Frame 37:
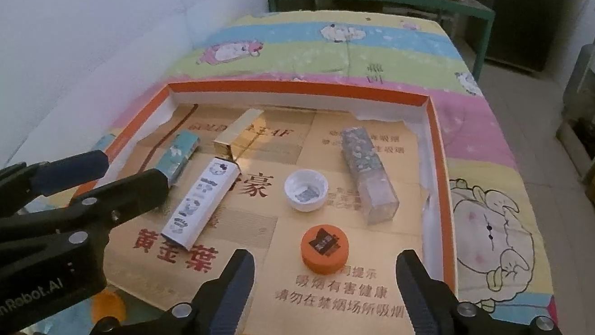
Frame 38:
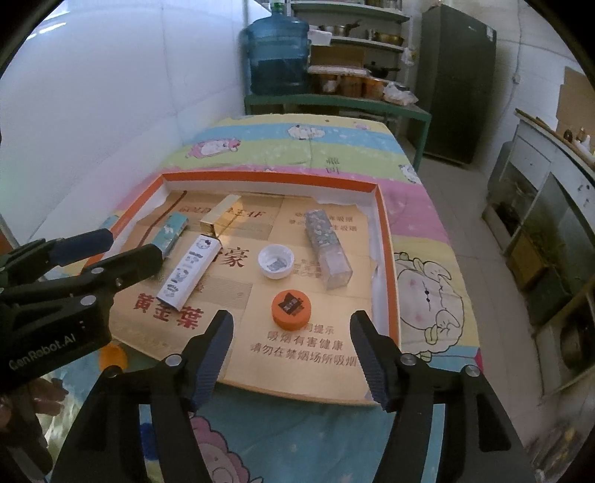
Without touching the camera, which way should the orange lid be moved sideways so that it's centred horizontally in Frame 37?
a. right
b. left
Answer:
a
